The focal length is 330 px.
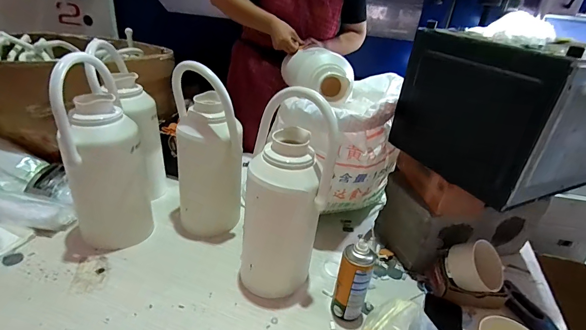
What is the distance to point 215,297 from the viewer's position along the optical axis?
71.7 centimetres

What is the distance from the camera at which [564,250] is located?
1245 mm

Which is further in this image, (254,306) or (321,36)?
(321,36)

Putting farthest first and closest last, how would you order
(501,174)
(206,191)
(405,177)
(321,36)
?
1. (321,36)
2. (405,177)
3. (206,191)
4. (501,174)

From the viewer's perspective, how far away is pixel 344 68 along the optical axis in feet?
3.00

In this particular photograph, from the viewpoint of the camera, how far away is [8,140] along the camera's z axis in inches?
43.35

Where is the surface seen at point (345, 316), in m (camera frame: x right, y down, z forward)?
(0.108, 0.315, 0.688)

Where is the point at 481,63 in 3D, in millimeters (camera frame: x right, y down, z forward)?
(351, -189, 618)

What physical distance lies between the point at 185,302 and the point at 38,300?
29.2cm

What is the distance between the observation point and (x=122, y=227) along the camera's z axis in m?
0.82

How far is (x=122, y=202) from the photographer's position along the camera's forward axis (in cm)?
78.5

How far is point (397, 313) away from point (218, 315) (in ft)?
1.17

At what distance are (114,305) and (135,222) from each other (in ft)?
0.75

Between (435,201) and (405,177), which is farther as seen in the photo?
(405,177)

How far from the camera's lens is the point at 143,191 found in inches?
32.63

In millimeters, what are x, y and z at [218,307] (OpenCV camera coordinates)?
(-156, 299, 696)

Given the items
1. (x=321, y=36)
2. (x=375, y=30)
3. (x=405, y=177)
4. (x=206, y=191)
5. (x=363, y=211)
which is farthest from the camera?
(x=375, y=30)

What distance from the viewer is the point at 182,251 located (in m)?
0.82

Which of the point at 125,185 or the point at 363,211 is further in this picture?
the point at 363,211

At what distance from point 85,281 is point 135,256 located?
4.25 inches

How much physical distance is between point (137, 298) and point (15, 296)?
243mm

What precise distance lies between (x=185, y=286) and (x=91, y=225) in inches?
10.41

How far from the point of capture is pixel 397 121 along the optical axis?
80.9cm
